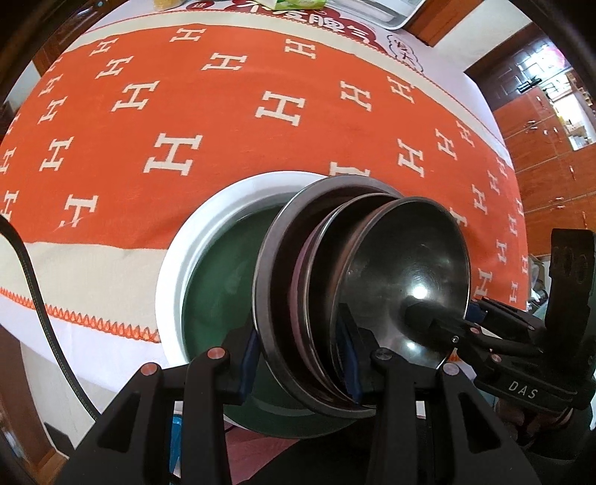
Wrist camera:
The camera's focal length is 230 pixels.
Relative to the camera, is pixel (x=350, y=241) farther off than pixel (x=268, y=382)?
a) Yes b) No
Answer: b
Which is the more faraway one, pixel (x=266, y=101) or pixel (x=453, y=201)?
a) pixel (x=453, y=201) b) pixel (x=266, y=101)
Answer: a
Pixel (x=136, y=91) and pixel (x=365, y=228): which one is nearer to the camera?
a) pixel (x=365, y=228) b) pixel (x=136, y=91)
Answer: a
I'd like the distance from the camera to pixel (x=416, y=202).
a) 50 mm b) 24 mm c) 105 mm
Answer: c
